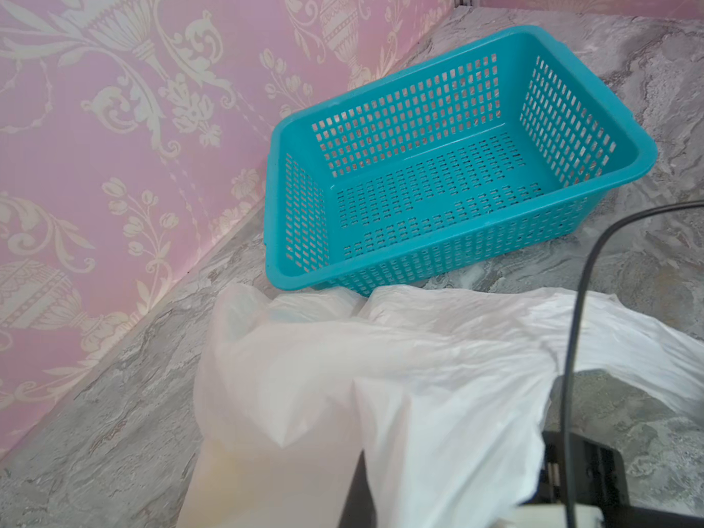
The distance from the camera to the spot at pixel (149,254) comes out to 0.516 meters.
In the depth comparison of the spot at pixel (53,31) and the spot at pixel (249,92), the closer one is the spot at pixel (53,31).
In camera coordinates, the spot at pixel (58,99) has a depth of 0.391 meters.
The spot at pixel (592,57) sits 0.486 meters from the camera.
The z-distance from the camera to the spot at pixel (221,161) is 0.530 meters.
